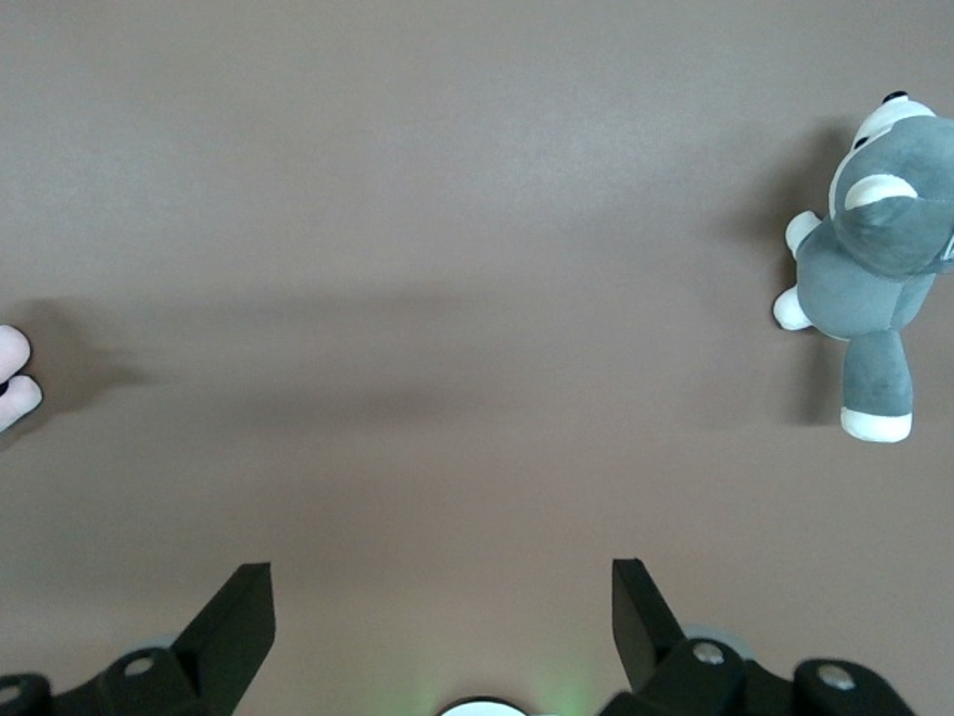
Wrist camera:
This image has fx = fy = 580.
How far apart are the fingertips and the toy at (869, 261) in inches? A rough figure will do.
17 inches.
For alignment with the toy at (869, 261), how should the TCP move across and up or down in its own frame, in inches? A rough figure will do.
12 inches to the right, then 4 inches up.
